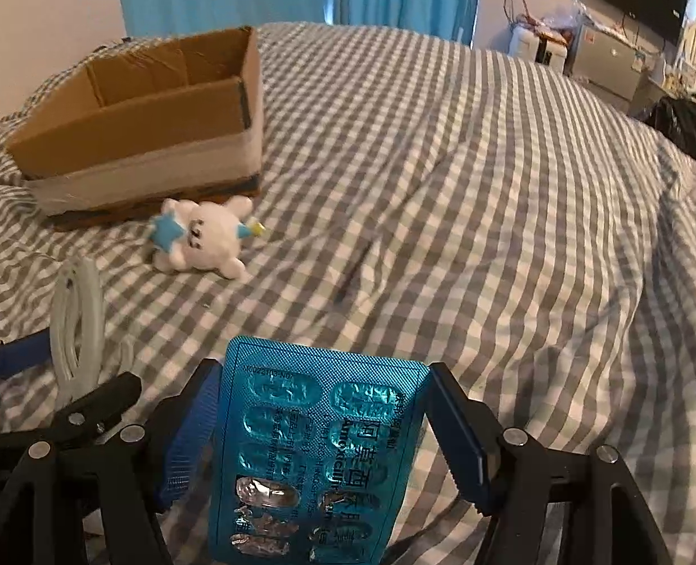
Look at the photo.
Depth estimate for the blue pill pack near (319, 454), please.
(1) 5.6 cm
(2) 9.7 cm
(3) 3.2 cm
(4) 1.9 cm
2

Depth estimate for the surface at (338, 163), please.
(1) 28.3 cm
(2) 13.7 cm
1

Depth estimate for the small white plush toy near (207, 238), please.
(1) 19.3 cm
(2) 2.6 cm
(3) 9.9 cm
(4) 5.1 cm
1

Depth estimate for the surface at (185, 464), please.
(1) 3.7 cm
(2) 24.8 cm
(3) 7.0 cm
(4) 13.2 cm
3

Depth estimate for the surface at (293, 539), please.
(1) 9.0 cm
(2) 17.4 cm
1

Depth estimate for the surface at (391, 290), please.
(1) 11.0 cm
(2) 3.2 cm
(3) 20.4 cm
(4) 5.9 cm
3

